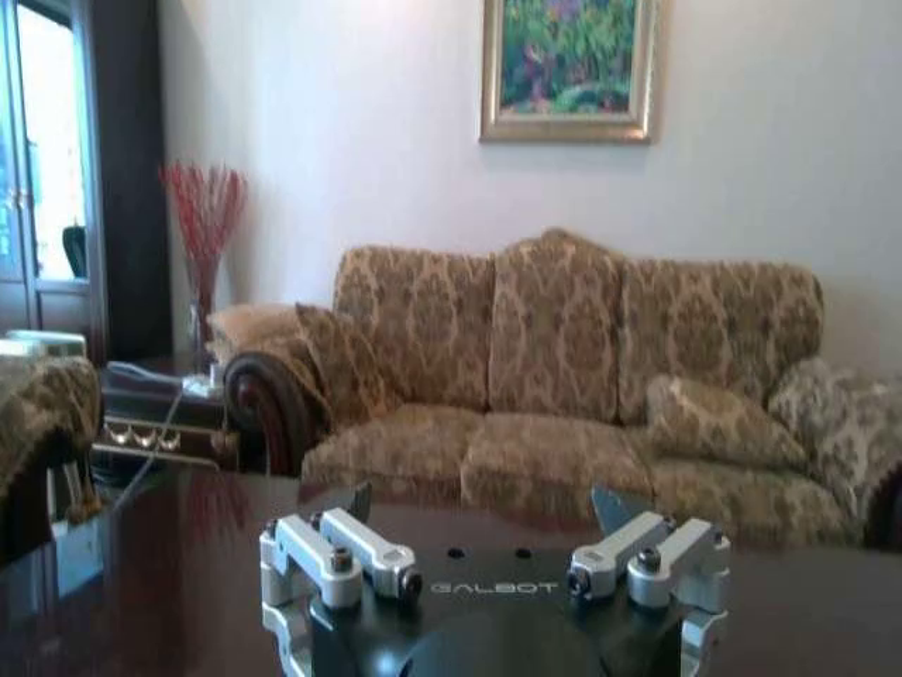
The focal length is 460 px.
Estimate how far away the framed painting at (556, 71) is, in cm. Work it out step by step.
Physical size ≈ 79.9 cm
Edges: (484, 71), (654, 71)
Size in pixels = 654 − 484 = 170 px
Distance = focal length × physical size / size in pixels = 460 × 79.9 / 170 = 216.2 cm
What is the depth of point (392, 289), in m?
2.130
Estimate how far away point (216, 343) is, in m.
2.196
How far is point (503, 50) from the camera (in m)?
2.239
